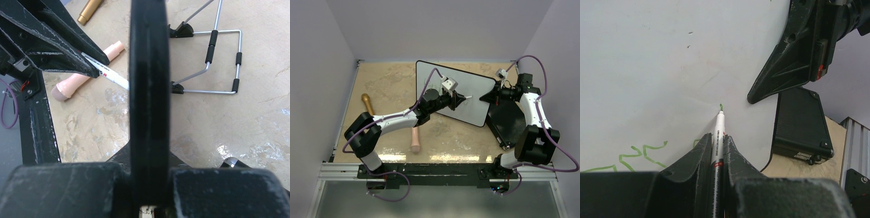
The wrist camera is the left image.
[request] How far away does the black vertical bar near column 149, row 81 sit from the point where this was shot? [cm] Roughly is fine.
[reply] About 5 centimetres from the camera.
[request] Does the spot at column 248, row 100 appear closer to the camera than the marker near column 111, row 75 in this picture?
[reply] No
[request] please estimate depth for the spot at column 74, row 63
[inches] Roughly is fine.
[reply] Estimated at 7 inches.
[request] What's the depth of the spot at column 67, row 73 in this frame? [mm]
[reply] About 550 millimetres.
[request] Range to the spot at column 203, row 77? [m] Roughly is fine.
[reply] 0.37 metres from the camera.
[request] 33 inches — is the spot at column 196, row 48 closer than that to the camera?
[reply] Yes
